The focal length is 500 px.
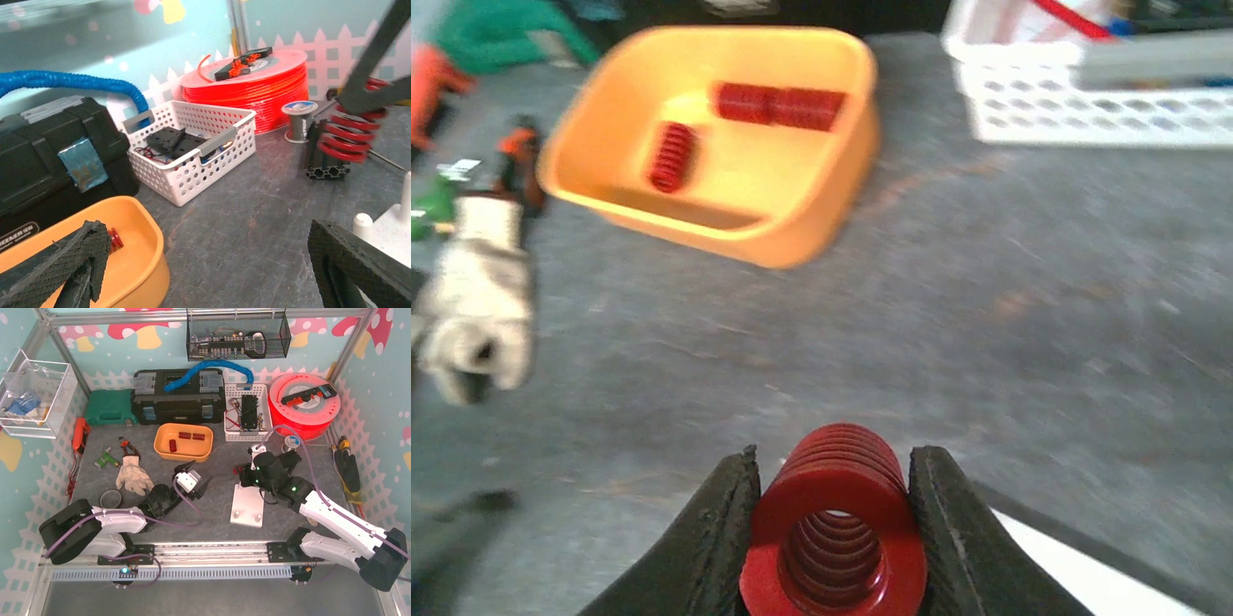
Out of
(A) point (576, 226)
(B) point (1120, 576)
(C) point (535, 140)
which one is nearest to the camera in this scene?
(B) point (1120, 576)

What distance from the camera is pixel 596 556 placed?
0.302 metres

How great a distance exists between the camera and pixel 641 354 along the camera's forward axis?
353mm

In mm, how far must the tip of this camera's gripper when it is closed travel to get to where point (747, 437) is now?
215

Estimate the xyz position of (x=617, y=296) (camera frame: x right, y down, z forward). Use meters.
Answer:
(-0.155, -0.008, 0.384)

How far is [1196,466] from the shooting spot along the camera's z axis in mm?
221

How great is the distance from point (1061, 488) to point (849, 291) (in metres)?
0.159

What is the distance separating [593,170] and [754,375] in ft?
0.760

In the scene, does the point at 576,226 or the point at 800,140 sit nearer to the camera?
the point at 800,140

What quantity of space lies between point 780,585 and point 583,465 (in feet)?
0.973

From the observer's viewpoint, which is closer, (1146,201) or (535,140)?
(1146,201)

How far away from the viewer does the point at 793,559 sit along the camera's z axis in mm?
90

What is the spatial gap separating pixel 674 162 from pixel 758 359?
0.183 meters

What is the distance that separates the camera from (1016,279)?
28.3cm

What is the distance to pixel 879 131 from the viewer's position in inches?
14.16

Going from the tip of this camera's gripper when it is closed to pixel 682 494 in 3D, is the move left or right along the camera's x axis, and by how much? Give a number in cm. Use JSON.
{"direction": "left", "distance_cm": 8.3}

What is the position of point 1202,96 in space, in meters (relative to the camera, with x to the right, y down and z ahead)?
(0.188, -0.102, 0.242)

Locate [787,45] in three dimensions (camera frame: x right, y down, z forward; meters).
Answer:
(-0.022, -0.183, 0.350)

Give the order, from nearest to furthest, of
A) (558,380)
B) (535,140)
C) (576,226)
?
(558,380)
(576,226)
(535,140)

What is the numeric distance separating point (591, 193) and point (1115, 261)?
1.238ft

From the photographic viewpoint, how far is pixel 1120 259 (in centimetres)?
26.8

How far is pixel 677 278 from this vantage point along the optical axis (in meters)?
0.370

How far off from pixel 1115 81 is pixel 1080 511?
20.3cm

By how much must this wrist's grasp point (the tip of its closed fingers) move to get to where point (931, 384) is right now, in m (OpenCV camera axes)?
(0.062, 0.011, 0.181)

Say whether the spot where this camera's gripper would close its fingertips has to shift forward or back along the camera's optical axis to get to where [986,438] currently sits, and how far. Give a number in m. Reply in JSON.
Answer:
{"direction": "forward", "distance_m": 0.160}

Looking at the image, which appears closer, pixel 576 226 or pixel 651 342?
pixel 651 342

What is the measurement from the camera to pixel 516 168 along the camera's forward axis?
0.483 metres
